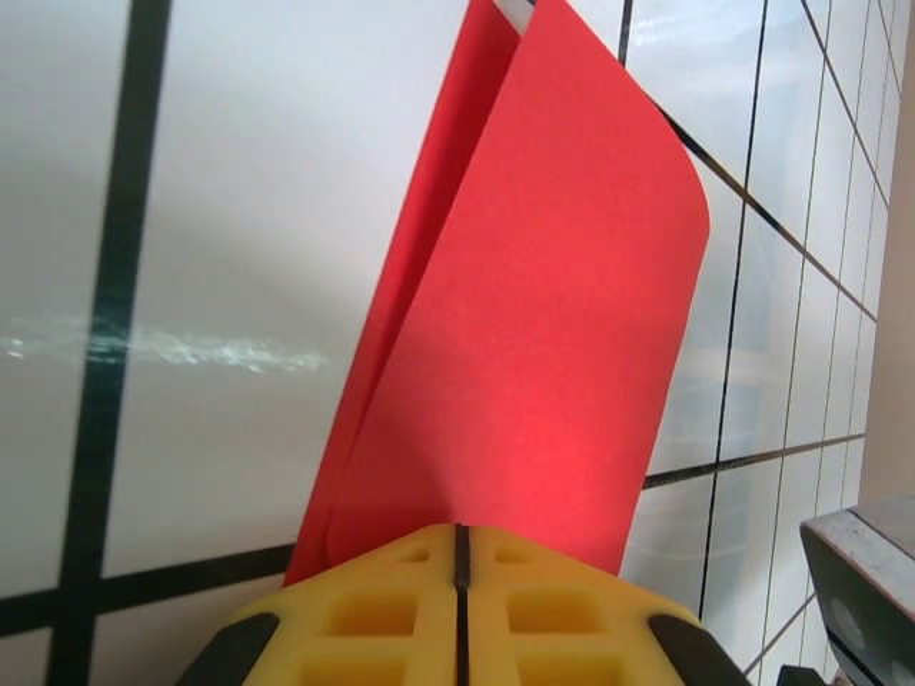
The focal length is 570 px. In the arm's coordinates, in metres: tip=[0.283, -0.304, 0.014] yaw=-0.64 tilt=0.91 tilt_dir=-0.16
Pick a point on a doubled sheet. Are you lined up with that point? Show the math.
Doubled sheet: pixel (543, 315)
Spot straight below the gripper: (434, 540)
Offset right in the image ≈ 0.030 m
Offset up in the image ≈ 0.038 m
Image right, in the arm's axes = (cos(yaw), sin(yaw)) = (cos(-0.64), sin(-0.64)) = (0.802, -0.597)
Image up, in the arm's axes = (-sin(yaw), cos(yaw)) = (0.597, 0.802)
Move = offset right × image right + offset up × image up = 0.030 × (0.802, -0.597) + 0.038 × (0.597, 0.802) = (0.047, 0.013) m
Goal = tip + move = (0.283, -0.304) + (0.047, 0.013) = (0.330, -0.291) m
Distance to move = √(0.047² + 0.013²) = 0.049 m
Lined up (within 0.02 m)? 0.049 ≥ 0.02, so no
